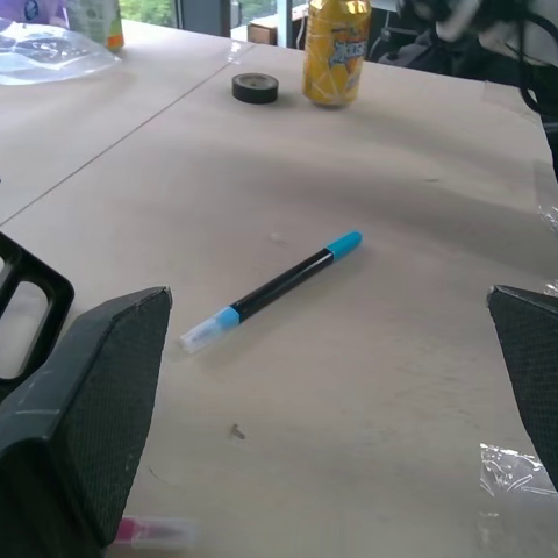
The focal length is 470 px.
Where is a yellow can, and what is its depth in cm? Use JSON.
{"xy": [335, 52], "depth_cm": 46.7}
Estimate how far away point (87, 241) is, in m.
0.290
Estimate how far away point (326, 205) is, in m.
0.347
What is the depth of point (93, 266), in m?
0.271
